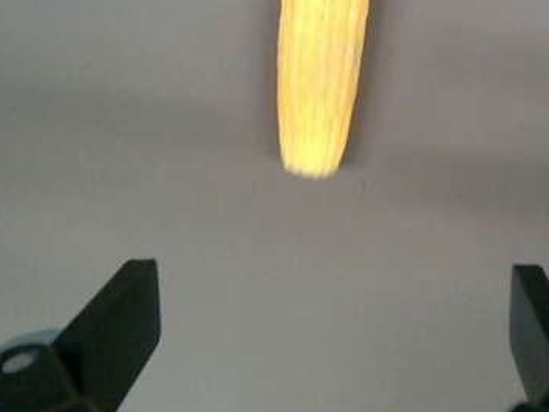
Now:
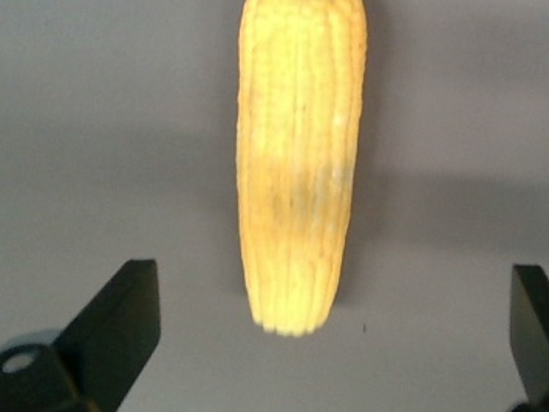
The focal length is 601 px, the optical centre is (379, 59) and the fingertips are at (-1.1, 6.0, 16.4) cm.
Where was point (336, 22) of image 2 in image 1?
out of view
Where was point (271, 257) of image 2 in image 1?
[301, 112]
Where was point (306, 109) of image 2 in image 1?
[332, 3]
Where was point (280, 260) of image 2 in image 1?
[308, 114]
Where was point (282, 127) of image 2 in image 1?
[314, 17]
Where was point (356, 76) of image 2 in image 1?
out of view
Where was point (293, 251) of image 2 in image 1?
[317, 108]
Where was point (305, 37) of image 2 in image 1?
out of view
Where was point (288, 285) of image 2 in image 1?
[312, 135]
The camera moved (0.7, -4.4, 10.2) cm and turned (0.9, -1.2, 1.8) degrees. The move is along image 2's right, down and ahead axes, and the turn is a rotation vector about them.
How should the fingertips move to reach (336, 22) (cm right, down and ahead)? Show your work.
Same point in image 1: out of view, so can't triangulate
Estimated depth ~ 22.5 cm
Right of the camera = (x - centre x) * depth / focal length = (336 - 379) * 22.5 / 601 = -1.6 cm
Down from the camera = (y - centre y) * depth / focal length = (22 - 59) * 22.5 / 601 = -1.4 cm
Offset = (right, down, depth) - fingertips = (-1.6, -1.4, 22.5) - (-1.1, 6.0, 16.4) = (-0.5, -7.4, 6.1) cm
If I closed now, would that point be between the fingertips? no
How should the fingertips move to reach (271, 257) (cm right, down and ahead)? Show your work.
Same point in image 1: (301, 112)
Lens distortion: small
With the camera's turn undone = (301, 112) rotated by (-0.9, 1.2, -1.8) degrees = (316, 124)
Shift in y = 124 - 257 = -133 px
Pixels from centre = 124 - 59 = 65 px
Depth = (focal length * move down - pixels from centre * move ahead) / shift = (601 * (-4.4) - 65 * 10.2) / (-133) = (-2644.4 - 663) / (-133) = -3307.4 / (-133) = 24.9 cm
Right of the camera = (x - centre x) * depth / focal length = (271 - 379) * 24.9 / 601 = -4.5 cm
Down from the camera = (y - centre y) * depth / focal length = (257 - 59) * 24.9 / 601 = 8.2 cm
Offset = (right, down, depth) - fingertips = (-4.5, 8.2, 24.9) - (-1.1, 6.0, 16.4) = (-3.4, 2.2, 8.5) cm
If I closed now, would that point be between the fingertips? no
